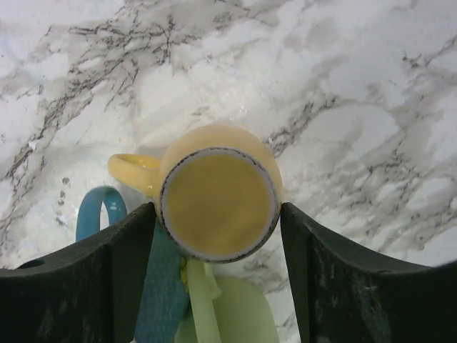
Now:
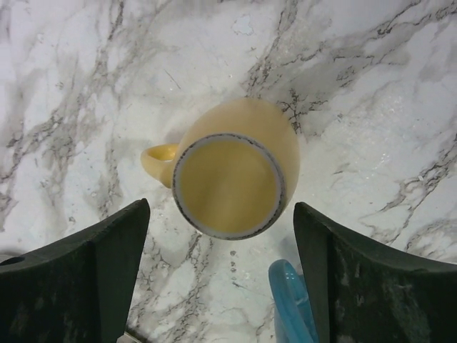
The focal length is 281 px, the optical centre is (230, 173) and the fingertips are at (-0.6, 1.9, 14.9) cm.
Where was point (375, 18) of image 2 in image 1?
out of view
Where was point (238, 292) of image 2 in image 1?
[60, 232]
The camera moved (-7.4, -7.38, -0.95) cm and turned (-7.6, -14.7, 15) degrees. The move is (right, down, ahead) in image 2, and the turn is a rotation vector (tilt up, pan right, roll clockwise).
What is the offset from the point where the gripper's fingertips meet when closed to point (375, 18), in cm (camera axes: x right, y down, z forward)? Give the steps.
In image 1: out of view, so can't triangulate
Depth ≈ 19.3 cm
Right of the camera ≈ 10.1 cm
Down from the camera ≈ -10.8 cm
Offset = (right, down, depth) - fingertips = (10.1, -10.8, 19.3) - (-0.6, 1.9, 14.9) = (10.7, -12.7, 4.4) cm
Would closing now pinch that exact spot? no
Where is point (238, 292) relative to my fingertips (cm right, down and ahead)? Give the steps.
In image 1: (60, 232)
Lens distortion: small
With the camera's turn undone = (60, 232) rotated by (7.6, 14.7, -15) degrees = (162, 218)
Parallax in x = 162 - 238 = -76 px
Pixels from centre = 162 - 230 = -68 px
Depth = (focal length * move right - pixels from centre * move ahead) / parallax = (281 * (-7.4) - (-68) * (-0.95)) / (-76) = (-2079.4 - 64.6) / (-76) = -2144 / (-76) = 28.2 cm
Right of the camera = (x - centre x) * depth / focal length = (238 - 230) * 28.2 / 281 = 0.8 cm
Down from the camera = (y - centre y) * depth / focal length = (292 - 173) * 28.2 / 281 = 11.9 cm
Offset = (right, down, depth) - fingertips = (0.8, 11.9, 28.2) - (-0.6, 1.9, 14.9) = (1.4, 10.0, 13.3) cm
Would closing now pinch that exact spot? no
